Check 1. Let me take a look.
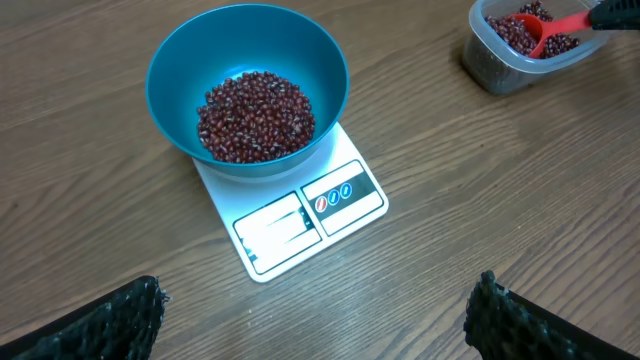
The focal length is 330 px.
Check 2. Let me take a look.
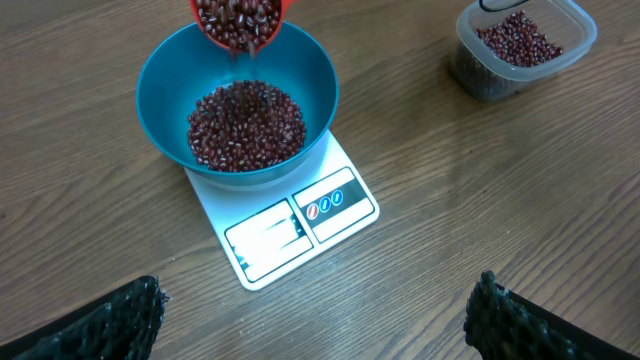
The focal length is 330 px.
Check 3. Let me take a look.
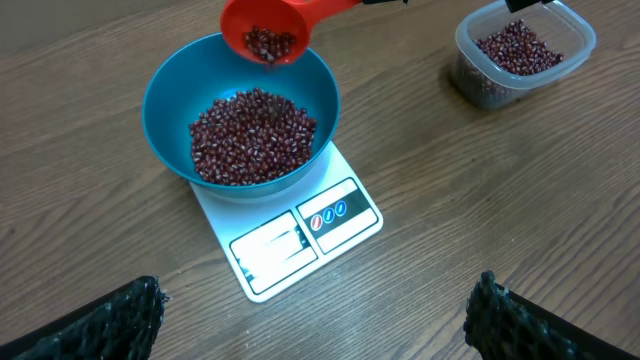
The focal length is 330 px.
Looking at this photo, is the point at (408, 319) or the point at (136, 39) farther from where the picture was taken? point at (136, 39)
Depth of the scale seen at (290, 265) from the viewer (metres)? 0.305
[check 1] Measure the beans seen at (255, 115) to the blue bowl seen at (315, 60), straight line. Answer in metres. 0.081
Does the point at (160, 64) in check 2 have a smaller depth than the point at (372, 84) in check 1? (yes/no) Yes
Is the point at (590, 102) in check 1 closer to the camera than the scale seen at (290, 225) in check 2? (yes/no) No
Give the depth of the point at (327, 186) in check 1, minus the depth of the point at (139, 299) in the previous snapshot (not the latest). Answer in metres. 0.240
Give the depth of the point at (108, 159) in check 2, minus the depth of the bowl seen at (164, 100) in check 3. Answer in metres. 0.053
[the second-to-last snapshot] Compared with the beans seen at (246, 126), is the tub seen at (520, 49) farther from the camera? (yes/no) Yes
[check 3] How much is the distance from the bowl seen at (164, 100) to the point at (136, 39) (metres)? 0.218
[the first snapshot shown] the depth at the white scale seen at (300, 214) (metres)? 0.313
